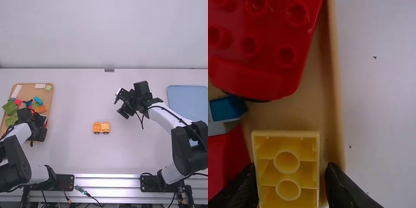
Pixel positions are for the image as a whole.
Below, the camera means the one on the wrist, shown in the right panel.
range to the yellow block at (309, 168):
3in
